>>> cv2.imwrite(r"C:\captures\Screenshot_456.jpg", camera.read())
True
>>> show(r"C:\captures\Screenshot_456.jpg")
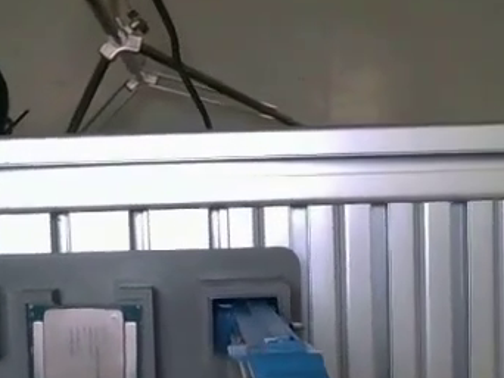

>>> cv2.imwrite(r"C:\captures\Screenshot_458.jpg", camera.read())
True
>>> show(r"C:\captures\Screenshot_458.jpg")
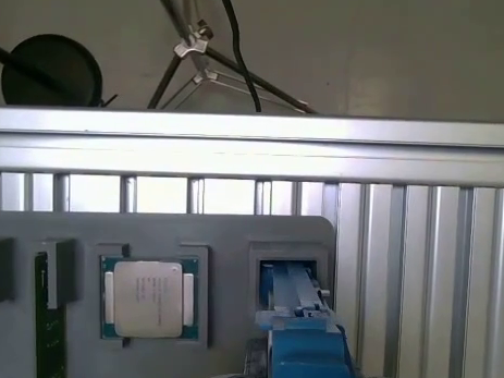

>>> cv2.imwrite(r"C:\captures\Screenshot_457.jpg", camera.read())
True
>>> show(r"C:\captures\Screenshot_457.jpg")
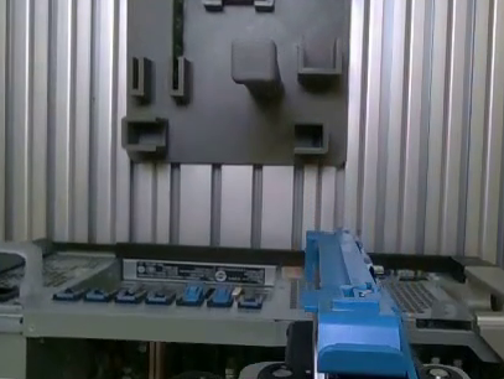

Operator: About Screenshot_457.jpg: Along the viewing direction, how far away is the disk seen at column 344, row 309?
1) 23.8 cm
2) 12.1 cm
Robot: 2)
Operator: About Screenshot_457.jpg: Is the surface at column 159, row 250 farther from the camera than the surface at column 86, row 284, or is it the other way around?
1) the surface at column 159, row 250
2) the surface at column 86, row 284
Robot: 1)
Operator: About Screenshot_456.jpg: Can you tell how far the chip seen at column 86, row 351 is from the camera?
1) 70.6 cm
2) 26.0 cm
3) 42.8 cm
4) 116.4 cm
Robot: 2)
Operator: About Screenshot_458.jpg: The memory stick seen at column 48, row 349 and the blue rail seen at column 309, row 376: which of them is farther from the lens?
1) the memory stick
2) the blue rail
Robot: 1)
